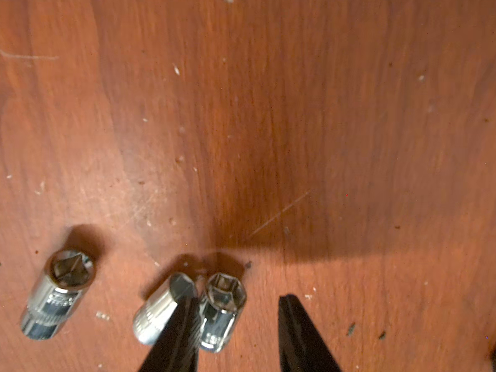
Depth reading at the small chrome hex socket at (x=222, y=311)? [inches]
3.8 inches
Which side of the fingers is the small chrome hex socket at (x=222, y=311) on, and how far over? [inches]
0.3 inches to the left
